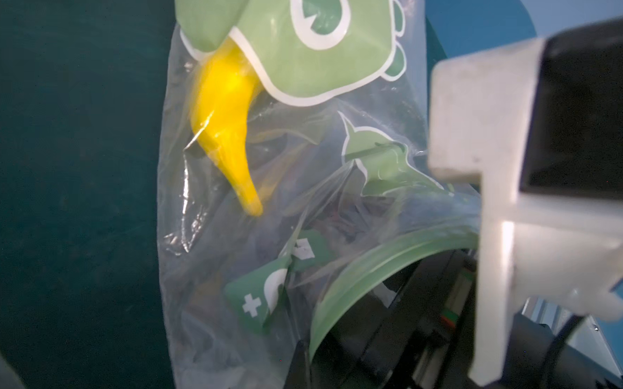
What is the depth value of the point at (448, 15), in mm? Approx. 411 mm
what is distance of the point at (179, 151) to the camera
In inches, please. Approx. 5.3 in
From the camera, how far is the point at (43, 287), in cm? Approx. 9.6 cm
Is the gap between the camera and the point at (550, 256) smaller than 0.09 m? Yes
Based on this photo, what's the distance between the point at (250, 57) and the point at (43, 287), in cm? Approx. 13.2 cm
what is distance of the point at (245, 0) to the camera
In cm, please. Approx. 11.7 cm
